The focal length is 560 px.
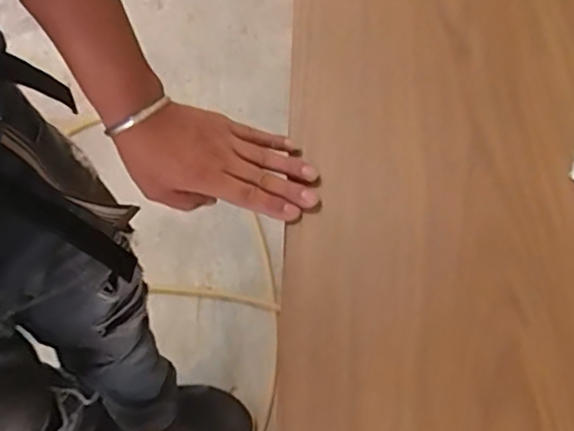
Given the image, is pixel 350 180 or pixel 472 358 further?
pixel 350 180

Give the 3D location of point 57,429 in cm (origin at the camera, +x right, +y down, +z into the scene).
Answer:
(-29.9, 27.8, 81.3)

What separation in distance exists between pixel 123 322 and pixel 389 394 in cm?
47.7

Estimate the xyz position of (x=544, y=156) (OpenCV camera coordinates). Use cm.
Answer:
(23.5, -5.3, 48.8)

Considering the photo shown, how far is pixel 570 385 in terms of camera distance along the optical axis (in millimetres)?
404

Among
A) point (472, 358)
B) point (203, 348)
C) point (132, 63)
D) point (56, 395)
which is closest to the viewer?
point (472, 358)

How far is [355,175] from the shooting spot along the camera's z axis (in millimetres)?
519

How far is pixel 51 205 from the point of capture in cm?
57.3

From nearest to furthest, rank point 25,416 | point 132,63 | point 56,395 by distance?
point 132,63 → point 25,416 → point 56,395

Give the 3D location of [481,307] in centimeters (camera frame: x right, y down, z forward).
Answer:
(15.1, 7.0, 43.5)

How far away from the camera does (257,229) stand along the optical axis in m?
1.269

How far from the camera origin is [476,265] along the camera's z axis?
45.2 cm

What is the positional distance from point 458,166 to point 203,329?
81.4cm

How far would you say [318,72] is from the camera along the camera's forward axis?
0.576 metres

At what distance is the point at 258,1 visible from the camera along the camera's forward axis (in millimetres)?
1684

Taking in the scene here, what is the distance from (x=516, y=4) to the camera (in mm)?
581

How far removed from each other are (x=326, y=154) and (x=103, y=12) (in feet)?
0.754

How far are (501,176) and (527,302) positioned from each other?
11.8cm

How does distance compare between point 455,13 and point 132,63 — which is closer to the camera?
point 132,63

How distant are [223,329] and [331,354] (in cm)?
78.1

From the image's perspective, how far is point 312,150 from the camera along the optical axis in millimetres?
538

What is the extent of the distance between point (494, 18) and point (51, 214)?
49.4 centimetres

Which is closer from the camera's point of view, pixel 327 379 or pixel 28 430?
pixel 327 379
